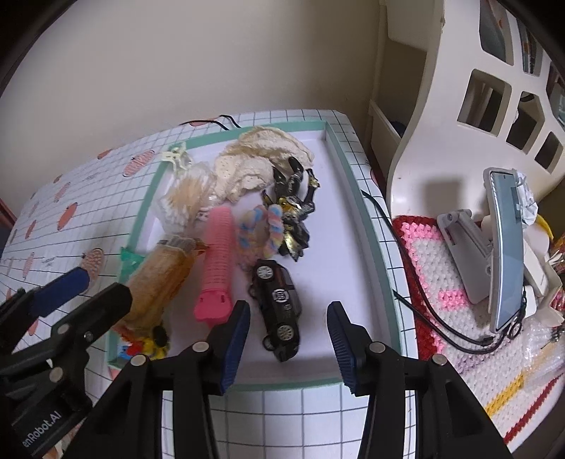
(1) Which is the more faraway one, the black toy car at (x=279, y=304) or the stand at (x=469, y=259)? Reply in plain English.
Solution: The stand, by depth.
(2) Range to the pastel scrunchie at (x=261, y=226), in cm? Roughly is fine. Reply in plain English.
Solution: About 17 centimetres from the camera.
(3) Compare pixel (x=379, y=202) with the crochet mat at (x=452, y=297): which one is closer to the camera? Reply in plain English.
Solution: Should be the crochet mat at (x=452, y=297).
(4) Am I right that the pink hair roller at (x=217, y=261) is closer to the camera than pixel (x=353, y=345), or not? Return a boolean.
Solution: False
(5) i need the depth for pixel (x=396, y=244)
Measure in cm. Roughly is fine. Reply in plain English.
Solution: About 20 centimetres from the camera.
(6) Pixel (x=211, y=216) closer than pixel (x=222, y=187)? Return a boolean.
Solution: True
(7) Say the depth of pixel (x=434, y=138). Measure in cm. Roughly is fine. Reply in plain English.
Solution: Close to 16 centimetres.
